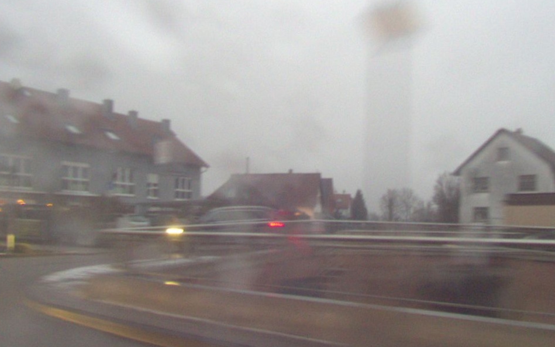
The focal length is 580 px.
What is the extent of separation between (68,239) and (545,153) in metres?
40.6

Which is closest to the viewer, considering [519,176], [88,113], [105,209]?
[105,209]

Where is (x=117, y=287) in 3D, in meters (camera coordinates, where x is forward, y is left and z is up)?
(8.36, 2.31, -1.61)

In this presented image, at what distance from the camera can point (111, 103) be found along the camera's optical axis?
160 ft

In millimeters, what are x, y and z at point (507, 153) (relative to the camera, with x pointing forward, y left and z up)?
(53354, -20884, 1742)

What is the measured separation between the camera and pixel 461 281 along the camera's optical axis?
5085 mm

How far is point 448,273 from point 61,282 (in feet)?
25.7

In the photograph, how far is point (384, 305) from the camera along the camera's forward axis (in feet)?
77.3

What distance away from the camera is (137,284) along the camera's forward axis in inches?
316

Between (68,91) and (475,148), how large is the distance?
36.3 meters

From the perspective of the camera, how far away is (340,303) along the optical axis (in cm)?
1548

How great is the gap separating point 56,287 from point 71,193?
105ft

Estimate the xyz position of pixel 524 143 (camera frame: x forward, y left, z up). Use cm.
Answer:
(5203, -2189, 260)

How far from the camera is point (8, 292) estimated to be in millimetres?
10221

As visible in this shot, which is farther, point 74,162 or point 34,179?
point 74,162

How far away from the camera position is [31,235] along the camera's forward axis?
98.2 ft

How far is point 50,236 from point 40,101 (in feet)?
58.6

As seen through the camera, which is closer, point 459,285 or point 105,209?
point 459,285

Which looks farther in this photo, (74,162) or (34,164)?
(74,162)

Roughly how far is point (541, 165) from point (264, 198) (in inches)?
1183

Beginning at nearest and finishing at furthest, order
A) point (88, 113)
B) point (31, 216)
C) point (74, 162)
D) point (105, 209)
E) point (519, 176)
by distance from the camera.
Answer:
1. point (105, 209)
2. point (31, 216)
3. point (74, 162)
4. point (88, 113)
5. point (519, 176)

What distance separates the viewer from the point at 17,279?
12.2 meters

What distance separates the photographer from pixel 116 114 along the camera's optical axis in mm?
54059
